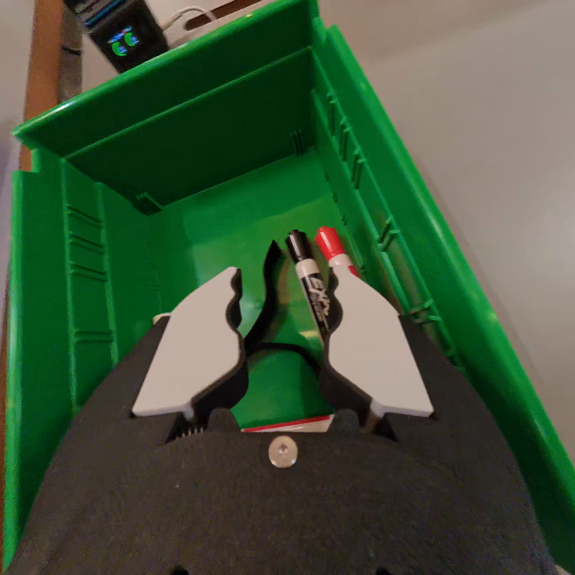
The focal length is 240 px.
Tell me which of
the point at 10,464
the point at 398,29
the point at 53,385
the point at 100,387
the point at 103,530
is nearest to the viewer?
the point at 103,530

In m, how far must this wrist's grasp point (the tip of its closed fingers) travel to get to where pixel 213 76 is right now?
0.141

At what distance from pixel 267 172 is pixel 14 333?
0.213m

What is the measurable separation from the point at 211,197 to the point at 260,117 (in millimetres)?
86

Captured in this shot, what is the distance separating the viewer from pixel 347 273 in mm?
119

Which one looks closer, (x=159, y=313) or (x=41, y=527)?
(x=41, y=527)

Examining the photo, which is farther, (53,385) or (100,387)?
(53,385)

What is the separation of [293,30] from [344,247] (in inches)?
5.67

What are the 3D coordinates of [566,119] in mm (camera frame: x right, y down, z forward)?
(225, -135, 194)

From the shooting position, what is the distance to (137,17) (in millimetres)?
264

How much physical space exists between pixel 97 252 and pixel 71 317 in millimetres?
57

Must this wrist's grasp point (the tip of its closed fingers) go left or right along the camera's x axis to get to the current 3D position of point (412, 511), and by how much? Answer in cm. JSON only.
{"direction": "right", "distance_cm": 2.3}

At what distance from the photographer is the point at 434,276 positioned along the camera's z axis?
10.5 cm

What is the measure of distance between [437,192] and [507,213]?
0.052 m

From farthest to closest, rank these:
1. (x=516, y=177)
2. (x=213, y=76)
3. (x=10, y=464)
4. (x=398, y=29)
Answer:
1. (x=398, y=29)
2. (x=516, y=177)
3. (x=213, y=76)
4. (x=10, y=464)

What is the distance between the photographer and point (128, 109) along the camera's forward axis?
0.542 feet

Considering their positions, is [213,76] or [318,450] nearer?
[318,450]

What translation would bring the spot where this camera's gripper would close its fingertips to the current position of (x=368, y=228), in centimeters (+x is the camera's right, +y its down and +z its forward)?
(5.4, -2.9, 1.0)

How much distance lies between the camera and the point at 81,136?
17.2 cm

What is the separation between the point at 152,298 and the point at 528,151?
1.111ft

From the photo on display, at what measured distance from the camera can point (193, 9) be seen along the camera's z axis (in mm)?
298

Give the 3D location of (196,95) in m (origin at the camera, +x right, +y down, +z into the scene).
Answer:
(-0.064, -0.134, 0.169)

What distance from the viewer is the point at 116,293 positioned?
184 millimetres

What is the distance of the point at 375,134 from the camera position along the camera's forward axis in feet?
0.383

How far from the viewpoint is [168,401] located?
6.3 centimetres

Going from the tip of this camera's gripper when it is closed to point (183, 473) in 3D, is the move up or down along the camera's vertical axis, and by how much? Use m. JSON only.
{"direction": "down", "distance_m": 0.045}

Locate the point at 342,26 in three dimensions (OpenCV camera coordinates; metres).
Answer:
(0.059, -0.281, 0.259)
